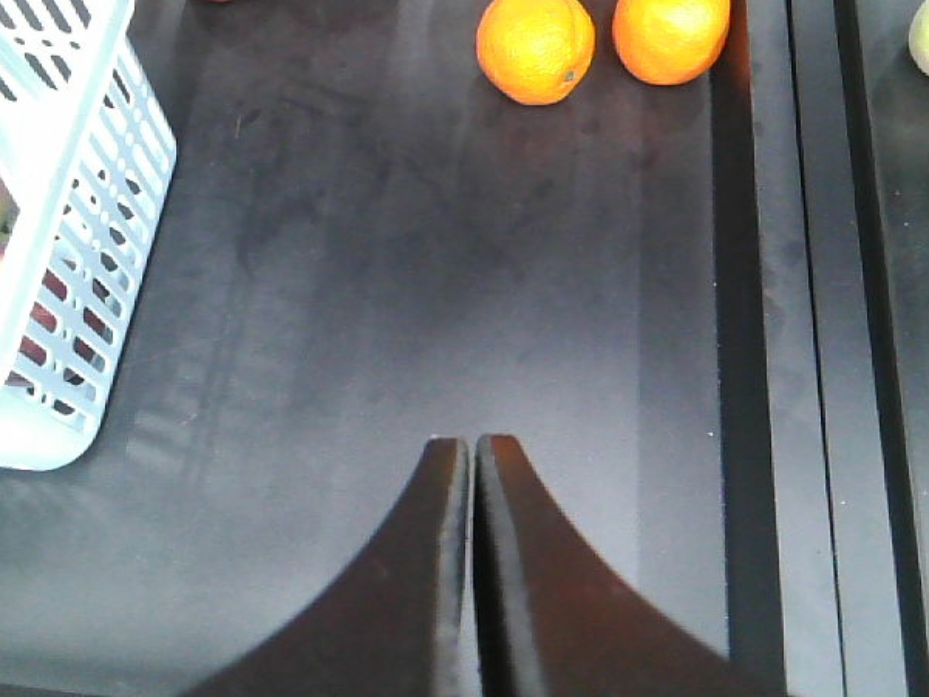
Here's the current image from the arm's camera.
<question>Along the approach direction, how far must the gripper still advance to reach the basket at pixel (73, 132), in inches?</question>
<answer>9.7in.</answer>
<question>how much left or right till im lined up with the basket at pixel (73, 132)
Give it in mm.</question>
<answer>Left: 169mm.</answer>
